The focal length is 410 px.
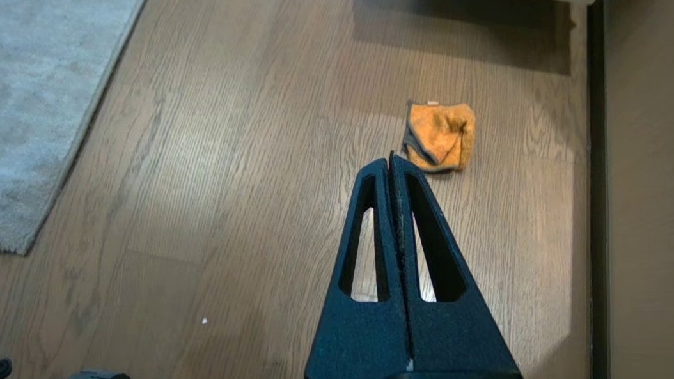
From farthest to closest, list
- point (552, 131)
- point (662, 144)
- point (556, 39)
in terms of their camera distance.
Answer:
point (556, 39)
point (552, 131)
point (662, 144)

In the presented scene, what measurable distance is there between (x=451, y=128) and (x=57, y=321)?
0.71 meters

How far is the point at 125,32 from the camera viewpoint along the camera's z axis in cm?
81.4

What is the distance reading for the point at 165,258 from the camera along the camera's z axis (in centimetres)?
67.8

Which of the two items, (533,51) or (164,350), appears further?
(533,51)

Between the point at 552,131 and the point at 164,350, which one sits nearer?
the point at 164,350

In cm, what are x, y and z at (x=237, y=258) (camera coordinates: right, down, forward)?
(-16.5, 11.2, 67.6)

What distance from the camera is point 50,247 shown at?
68.7cm

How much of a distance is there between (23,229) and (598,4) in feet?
3.72

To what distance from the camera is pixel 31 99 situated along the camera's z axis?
76.4 centimetres

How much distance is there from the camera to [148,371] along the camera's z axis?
2.048 ft

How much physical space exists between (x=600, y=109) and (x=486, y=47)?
0.810 feet

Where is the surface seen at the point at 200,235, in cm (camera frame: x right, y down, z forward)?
(-22.9, 7.6, 69.0)

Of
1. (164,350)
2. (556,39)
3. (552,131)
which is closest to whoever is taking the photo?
(164,350)

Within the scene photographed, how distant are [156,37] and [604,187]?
2.877 feet

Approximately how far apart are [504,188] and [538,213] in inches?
2.82

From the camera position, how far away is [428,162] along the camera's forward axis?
0.71m

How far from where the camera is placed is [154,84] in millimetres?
783

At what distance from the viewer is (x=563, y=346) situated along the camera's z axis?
0.62m

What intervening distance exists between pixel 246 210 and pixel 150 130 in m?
0.24

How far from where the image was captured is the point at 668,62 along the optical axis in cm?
56.5

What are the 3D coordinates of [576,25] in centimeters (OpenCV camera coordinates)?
(51.0, -35.0, 84.4)
